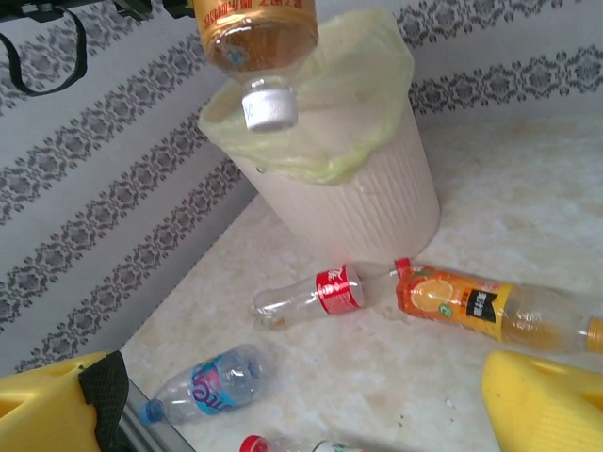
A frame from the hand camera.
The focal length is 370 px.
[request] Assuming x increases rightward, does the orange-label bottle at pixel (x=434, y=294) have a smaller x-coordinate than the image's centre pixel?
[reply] No.
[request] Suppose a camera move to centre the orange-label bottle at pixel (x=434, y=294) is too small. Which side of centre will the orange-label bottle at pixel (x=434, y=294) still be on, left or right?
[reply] Right.
